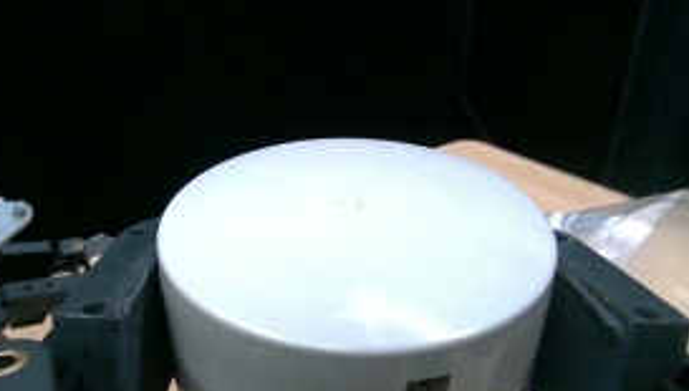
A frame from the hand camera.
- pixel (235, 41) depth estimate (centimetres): 116.2
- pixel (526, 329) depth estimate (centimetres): 7.3
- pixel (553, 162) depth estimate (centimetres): 151.7
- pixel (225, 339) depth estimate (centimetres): 6.6
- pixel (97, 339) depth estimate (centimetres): 6.7
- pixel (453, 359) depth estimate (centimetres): 6.6
